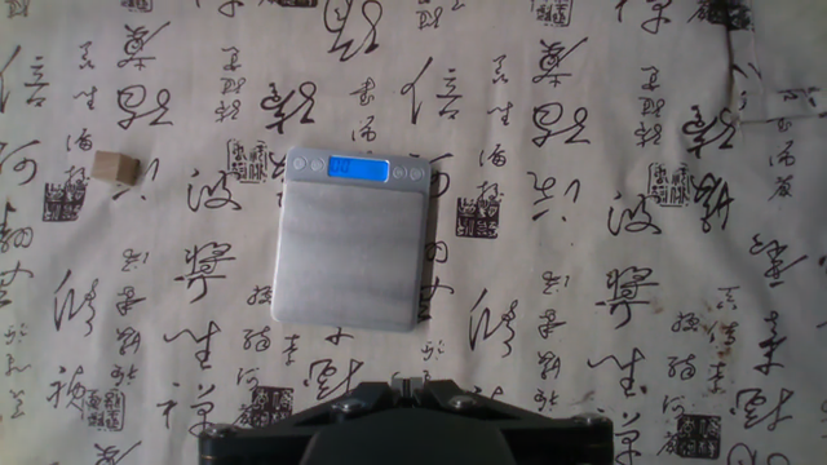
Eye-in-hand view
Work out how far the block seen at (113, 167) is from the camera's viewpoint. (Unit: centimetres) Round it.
approx. 40cm

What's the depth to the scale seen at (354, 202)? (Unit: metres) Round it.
approx. 0.41m

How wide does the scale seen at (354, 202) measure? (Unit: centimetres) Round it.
approx. 10cm

